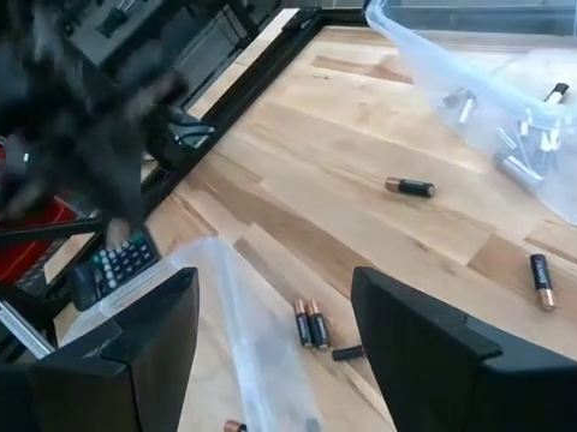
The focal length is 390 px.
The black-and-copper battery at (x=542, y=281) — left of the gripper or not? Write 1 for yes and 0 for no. 0
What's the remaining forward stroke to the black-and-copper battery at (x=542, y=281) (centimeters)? The black-and-copper battery at (x=542, y=281) is 15.8 centimeters ahead.
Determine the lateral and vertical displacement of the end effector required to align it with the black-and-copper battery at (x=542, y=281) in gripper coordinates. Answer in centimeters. You'd move 21.1 centimeters right and 9.0 centimeters down.
